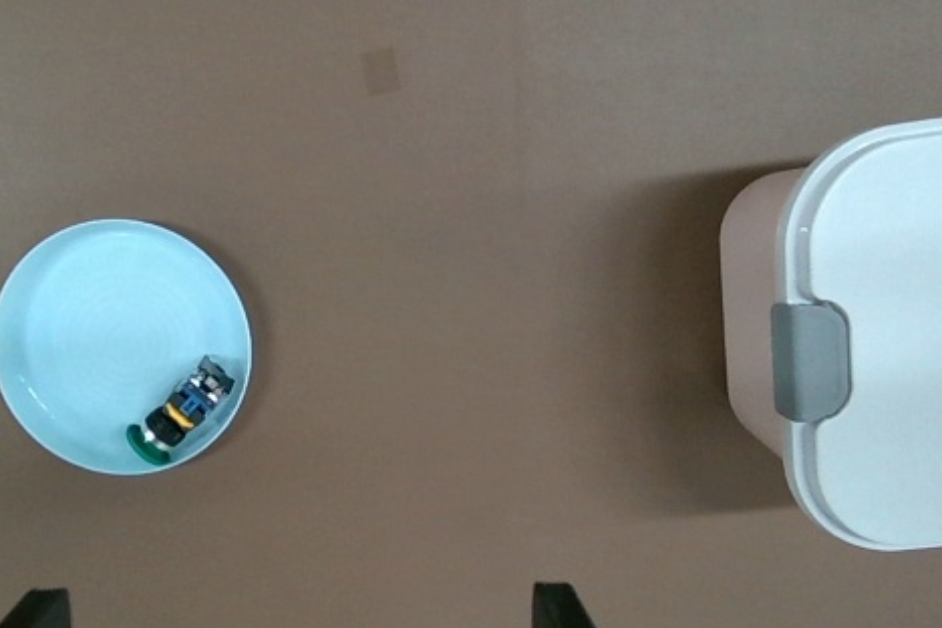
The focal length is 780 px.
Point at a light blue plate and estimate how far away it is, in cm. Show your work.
Pixel: (115, 306)
Endpoints: (120, 220), (120, 474)
Size in the image = 474 - 220 = 254 px
Real size ≈ 18.3 cm
Depth = focal length × real size / size in the image = 780 × 18.3 / 254 = 56.2 cm
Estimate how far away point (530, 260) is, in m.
0.561
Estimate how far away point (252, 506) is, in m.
0.586
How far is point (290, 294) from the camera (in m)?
0.564
